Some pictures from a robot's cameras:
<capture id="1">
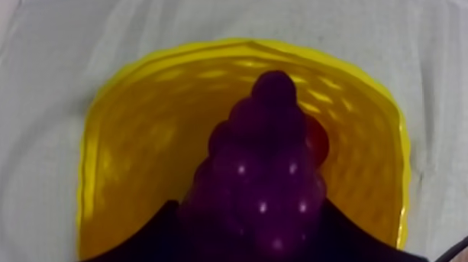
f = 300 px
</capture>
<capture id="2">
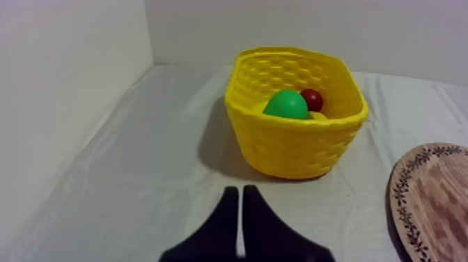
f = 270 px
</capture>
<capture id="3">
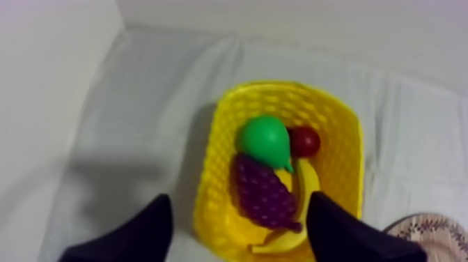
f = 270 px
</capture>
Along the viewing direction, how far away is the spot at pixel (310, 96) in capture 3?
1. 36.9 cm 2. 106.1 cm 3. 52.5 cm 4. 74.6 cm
1

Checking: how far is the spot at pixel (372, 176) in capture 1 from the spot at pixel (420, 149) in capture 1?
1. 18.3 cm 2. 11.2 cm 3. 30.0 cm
2

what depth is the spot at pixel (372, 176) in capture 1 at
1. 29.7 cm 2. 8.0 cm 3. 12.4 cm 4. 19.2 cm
4

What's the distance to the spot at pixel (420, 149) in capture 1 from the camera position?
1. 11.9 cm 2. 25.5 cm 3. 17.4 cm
2

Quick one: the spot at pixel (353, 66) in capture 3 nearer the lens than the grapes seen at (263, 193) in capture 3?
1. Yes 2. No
2

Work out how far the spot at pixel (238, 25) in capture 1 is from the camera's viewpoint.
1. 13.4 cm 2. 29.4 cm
2

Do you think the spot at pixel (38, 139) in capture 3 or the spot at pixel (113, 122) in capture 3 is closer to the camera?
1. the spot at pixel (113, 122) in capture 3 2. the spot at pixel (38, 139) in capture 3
2

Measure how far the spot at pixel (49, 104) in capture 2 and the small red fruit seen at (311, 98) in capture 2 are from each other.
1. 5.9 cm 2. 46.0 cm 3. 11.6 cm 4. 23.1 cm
2

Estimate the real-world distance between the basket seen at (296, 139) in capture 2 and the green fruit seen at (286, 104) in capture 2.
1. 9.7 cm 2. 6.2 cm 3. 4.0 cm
1

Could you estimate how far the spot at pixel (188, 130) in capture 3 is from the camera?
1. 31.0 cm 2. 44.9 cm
2

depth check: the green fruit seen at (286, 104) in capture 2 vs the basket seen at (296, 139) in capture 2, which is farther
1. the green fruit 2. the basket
1

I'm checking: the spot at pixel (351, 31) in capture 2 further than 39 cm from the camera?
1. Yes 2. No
1

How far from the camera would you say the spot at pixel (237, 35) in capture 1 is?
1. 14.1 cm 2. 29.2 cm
2

